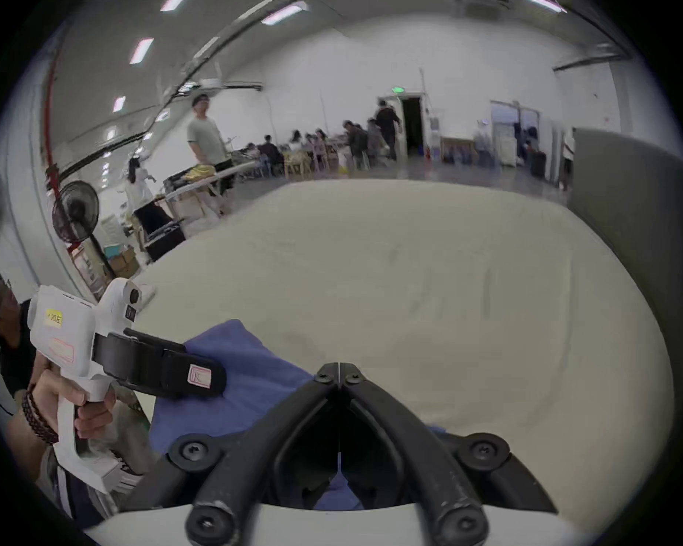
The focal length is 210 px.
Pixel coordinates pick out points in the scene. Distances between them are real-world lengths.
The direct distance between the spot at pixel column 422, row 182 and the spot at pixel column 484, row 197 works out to 39.4 cm.
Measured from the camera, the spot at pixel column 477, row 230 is 56.7 cm away.
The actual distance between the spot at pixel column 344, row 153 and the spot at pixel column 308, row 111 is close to 387.1 cm.
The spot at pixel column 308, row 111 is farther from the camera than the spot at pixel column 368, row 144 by 172.6 cm.
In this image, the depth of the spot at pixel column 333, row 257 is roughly 53.4 cm.
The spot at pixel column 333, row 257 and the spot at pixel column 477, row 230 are 46.2 cm apart.
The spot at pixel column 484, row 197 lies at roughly 82.9 cm from the camera.
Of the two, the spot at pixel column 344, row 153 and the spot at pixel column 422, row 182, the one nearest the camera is the spot at pixel column 422, row 182.
